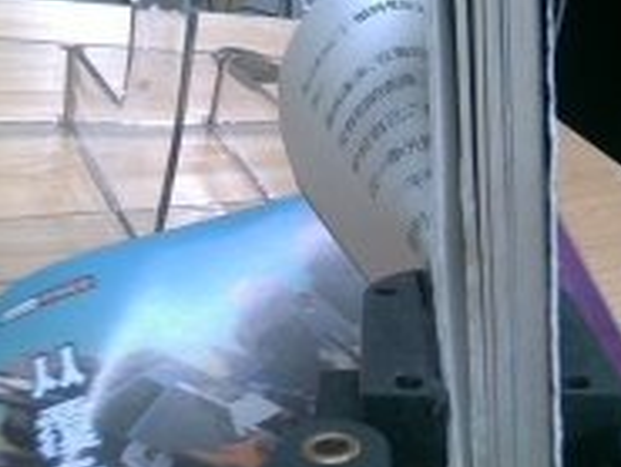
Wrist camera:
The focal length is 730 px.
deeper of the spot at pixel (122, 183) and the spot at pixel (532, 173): The spot at pixel (122, 183).
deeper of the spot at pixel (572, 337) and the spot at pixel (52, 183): The spot at pixel (52, 183).
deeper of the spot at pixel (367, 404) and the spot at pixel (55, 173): The spot at pixel (55, 173).
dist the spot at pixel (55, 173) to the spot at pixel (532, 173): 0.310 m.
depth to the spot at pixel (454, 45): 0.075 m.
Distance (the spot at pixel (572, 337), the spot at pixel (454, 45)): 0.040 m.
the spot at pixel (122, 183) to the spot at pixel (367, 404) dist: 0.294 m.
